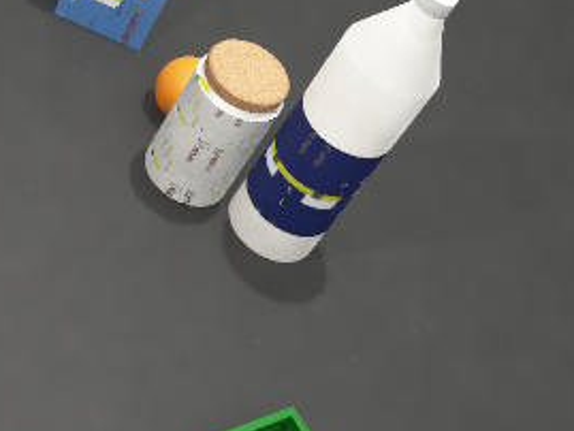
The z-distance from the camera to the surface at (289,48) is 5 feet.
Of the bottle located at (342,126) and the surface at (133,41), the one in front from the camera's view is the bottle located at (342,126).
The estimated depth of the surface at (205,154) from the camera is 4 feet.
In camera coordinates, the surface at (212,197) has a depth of 4 feet.
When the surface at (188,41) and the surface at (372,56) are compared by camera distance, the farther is the surface at (188,41).
